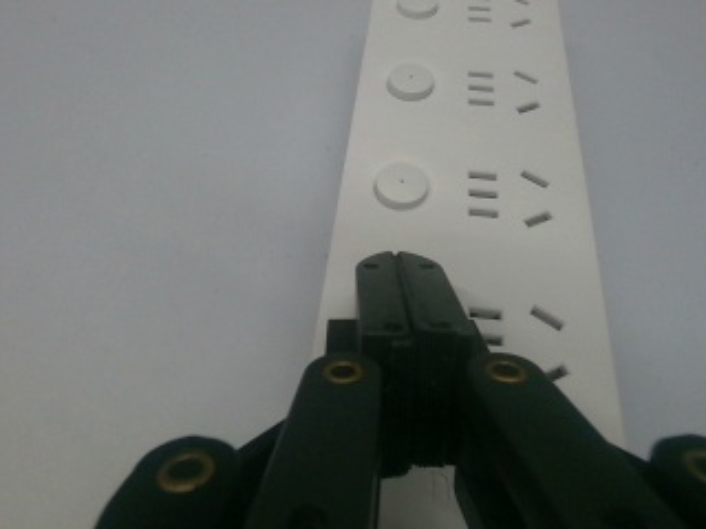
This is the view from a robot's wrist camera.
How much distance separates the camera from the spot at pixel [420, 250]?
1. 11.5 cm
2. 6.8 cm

1

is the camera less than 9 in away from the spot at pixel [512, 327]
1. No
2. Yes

2

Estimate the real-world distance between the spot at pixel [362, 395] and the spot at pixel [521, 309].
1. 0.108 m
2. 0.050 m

2

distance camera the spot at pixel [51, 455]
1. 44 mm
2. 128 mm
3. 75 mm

2

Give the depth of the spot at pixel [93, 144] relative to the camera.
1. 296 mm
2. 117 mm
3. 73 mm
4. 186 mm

4

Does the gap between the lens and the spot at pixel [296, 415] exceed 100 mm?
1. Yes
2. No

2

